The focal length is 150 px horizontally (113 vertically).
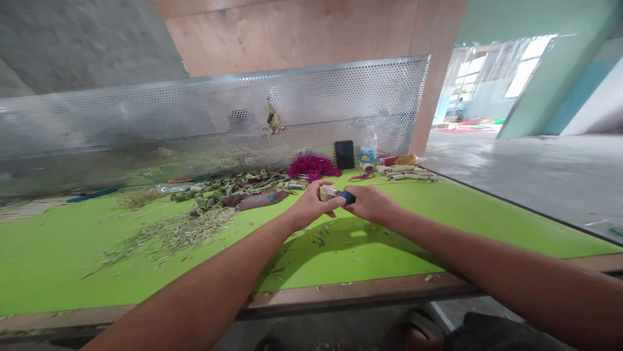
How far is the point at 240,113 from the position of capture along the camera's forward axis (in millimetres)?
1197

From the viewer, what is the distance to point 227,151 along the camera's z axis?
1100 mm

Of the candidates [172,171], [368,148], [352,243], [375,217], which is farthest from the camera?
[172,171]

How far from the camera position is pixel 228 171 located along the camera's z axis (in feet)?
2.569

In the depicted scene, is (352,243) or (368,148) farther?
(368,148)

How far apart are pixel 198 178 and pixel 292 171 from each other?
0.506m

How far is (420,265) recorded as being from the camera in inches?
9.70

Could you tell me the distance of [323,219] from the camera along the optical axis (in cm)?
38.7

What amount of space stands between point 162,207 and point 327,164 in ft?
2.206

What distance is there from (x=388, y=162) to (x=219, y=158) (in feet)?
3.230

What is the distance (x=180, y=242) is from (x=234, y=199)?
0.622 feet

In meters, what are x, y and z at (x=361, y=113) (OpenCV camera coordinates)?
(0.218, -0.354, 0.651)

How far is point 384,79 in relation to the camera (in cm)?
57.4

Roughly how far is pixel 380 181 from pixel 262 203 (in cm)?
43.4

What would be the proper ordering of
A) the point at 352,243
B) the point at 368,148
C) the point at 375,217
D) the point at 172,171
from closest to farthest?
the point at 375,217, the point at 352,243, the point at 368,148, the point at 172,171

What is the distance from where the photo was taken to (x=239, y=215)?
1.479 feet

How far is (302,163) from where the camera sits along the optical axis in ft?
2.156

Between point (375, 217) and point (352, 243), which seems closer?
point (375, 217)

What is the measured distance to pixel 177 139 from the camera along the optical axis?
141.4 centimetres

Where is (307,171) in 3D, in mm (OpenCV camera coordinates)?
(-12, -25, 649)

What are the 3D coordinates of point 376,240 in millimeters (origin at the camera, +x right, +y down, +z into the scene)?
(132, 169, 304)

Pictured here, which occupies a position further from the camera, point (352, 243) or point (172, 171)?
point (172, 171)

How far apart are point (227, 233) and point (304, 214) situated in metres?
0.238
